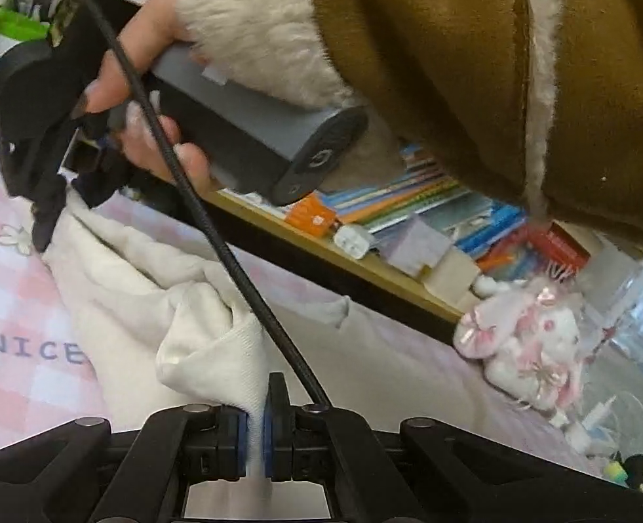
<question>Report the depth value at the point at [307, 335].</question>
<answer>46.5 cm</answer>
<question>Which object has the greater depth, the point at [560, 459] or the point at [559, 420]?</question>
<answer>The point at [559, 420]</answer>
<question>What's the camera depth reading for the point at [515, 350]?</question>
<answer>67.5 cm</answer>
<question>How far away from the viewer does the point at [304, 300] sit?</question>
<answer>52.9 cm</answer>
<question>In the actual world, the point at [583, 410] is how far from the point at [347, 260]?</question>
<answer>50.0 cm</answer>
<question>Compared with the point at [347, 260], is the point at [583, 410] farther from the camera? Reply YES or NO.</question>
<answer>YES</answer>
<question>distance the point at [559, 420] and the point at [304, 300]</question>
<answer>51.5 cm</answer>
